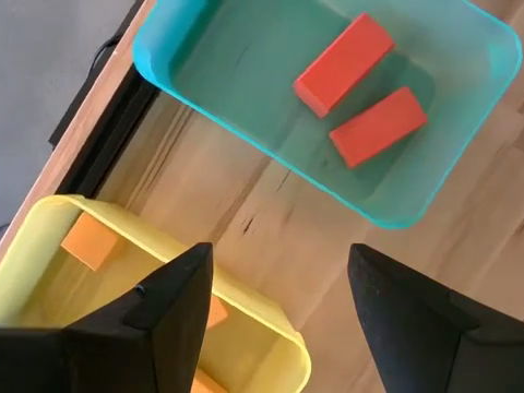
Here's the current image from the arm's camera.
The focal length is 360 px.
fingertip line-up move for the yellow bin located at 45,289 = left: 0.169 m and down: 0.099 m
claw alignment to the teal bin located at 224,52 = left: 0.033 m and up: 0.068 m
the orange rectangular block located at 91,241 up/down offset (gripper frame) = down: 0.051 m
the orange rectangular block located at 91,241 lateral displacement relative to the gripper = left: 0.119 m
